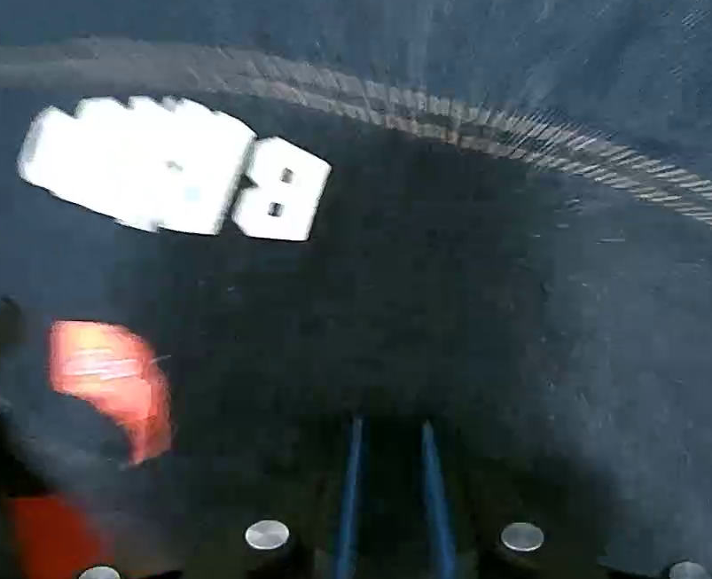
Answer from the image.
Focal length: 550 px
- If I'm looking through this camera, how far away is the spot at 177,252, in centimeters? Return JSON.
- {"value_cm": 14.6}
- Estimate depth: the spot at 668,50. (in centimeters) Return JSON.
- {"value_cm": 11.8}
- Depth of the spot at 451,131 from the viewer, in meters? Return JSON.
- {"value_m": 0.131}
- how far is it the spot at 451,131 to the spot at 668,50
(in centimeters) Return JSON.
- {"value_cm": 6.5}
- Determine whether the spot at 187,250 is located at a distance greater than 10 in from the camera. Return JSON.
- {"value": false}
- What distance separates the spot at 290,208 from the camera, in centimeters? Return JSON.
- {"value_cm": 13.9}
